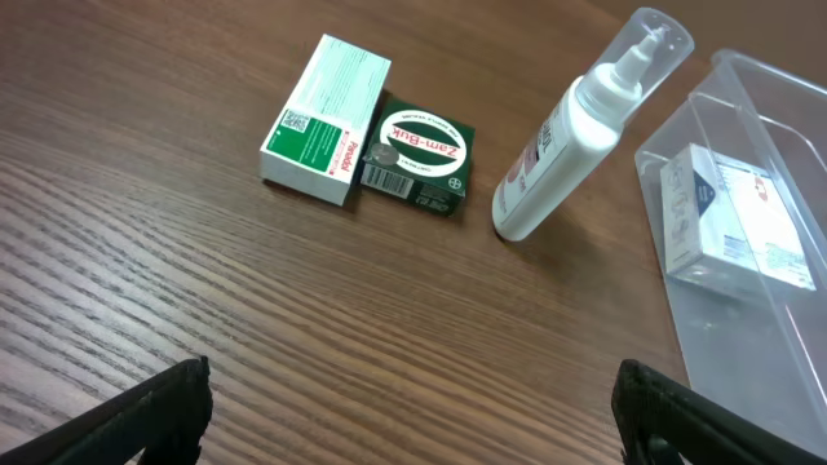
**How wide should I open the fingers to get around the white-and-green box located at [314, 142]? I need it in metres.**
about 0.050 m

**At what distance from the camera does the green Zam-Buk box located at [418, 155] appear? I need it in metres.**
about 0.256 m

**Width across the green Zam-Buk box located at [418, 155], please. I need it in metres.**
about 0.063 m

**How far away from the viewer does the container located at [751, 116] sit? I need it in metres.**
about 0.256 m

